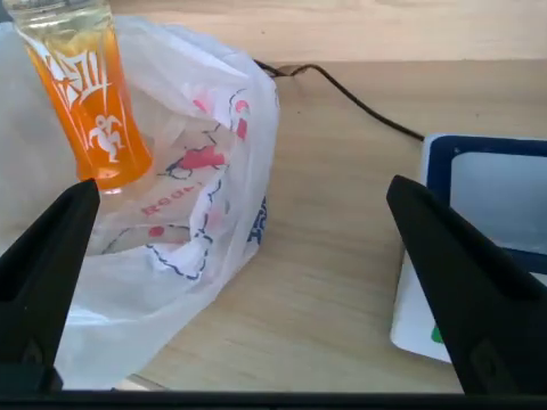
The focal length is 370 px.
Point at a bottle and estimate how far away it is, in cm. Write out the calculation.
Location: (89, 114)
Opposite edges: (50, 100), (122, 68)
Apparent span = sqrt((122 - 50)^2 + (100 - 68)^2) = 79 px
Physical span ≈ 6.1 cm
Depth = focal length * physical span / apparent span = 370 * 6.1 / 79 = 28.6 cm
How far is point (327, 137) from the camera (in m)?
0.37
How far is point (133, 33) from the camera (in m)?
0.32
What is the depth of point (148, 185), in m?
0.34
